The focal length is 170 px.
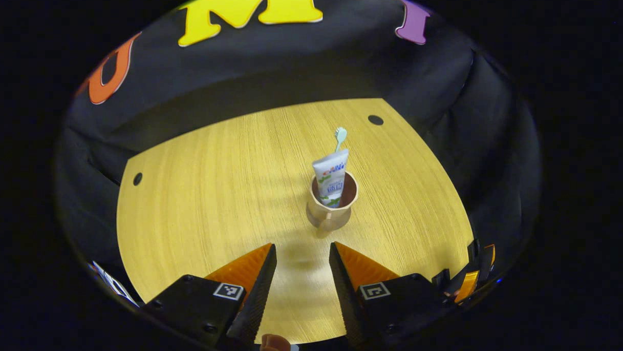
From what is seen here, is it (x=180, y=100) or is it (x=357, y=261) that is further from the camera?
(x=180, y=100)

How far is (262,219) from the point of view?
0.293m

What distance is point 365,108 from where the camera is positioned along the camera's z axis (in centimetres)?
47.5

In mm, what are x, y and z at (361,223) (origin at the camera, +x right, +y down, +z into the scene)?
(97, 103, 292)

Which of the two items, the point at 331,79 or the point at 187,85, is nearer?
the point at 187,85

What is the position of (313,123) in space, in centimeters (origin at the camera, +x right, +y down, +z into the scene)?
(0.5, -16.0, 42.5)

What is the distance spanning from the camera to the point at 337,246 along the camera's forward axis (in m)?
0.134

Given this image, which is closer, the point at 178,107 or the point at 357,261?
the point at 357,261

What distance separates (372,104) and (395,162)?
27.2cm

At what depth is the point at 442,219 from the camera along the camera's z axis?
11.59 inches

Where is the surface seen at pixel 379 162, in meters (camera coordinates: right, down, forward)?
(0.164, -0.038, 0.372)

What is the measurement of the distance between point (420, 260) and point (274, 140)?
468 mm

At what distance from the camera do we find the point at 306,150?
0.380 meters

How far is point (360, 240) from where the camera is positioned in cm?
27.4

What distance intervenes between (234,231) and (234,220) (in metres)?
0.027

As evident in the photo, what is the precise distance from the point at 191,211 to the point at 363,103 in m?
0.617

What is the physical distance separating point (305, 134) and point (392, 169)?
23.8cm

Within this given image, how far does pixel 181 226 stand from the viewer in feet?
0.872

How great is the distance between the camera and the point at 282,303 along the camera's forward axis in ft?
0.678

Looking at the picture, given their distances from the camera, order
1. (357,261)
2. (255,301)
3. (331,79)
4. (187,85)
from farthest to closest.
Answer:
(331,79)
(187,85)
(357,261)
(255,301)

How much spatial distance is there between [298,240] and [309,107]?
41.3cm

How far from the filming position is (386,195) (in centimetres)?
32.7

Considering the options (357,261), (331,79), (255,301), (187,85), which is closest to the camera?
(255,301)
